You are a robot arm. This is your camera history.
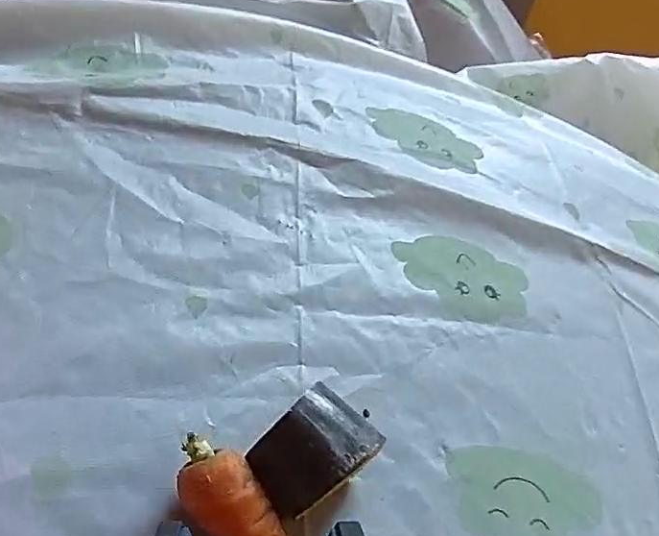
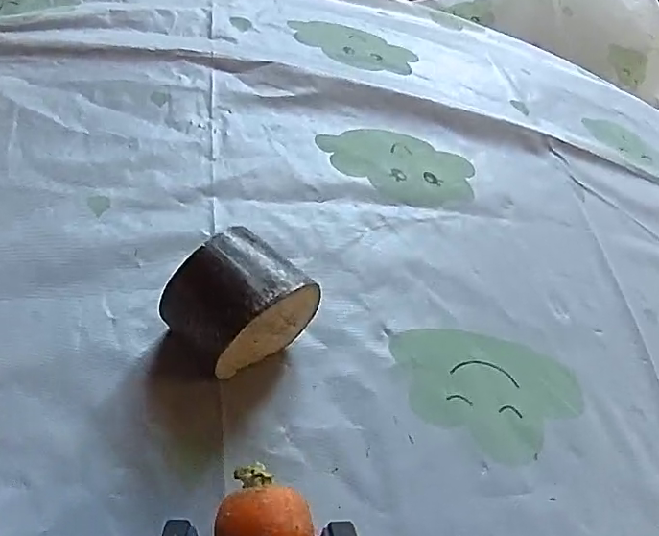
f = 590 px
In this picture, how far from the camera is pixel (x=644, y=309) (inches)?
9.0 inches
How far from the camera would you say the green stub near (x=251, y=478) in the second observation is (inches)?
4.7 inches
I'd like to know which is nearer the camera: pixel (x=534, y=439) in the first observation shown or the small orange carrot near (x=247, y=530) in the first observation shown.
the small orange carrot near (x=247, y=530) in the first observation shown
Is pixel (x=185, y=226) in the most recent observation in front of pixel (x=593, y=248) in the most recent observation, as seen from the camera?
yes
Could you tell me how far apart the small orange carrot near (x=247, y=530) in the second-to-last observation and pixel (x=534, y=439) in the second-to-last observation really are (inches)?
4.8 inches
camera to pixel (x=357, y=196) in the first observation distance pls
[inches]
10.0 inches
